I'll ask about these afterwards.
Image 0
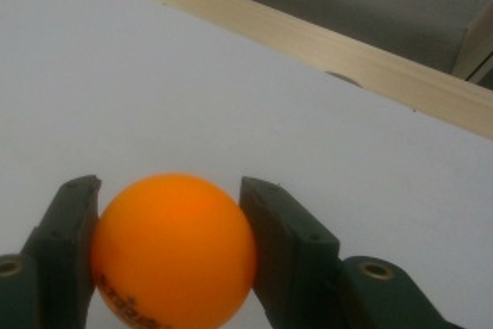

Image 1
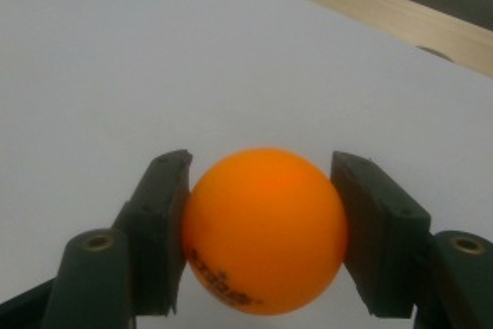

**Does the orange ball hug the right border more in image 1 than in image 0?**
Yes.

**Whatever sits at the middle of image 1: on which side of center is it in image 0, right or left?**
Left.

